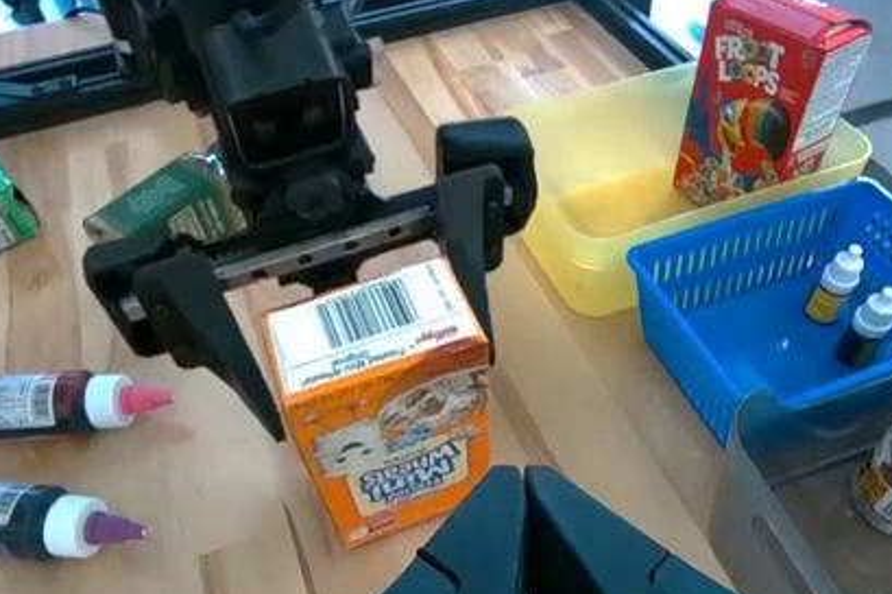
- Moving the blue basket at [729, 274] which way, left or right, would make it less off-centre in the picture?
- Left
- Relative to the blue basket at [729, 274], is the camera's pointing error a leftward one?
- Yes
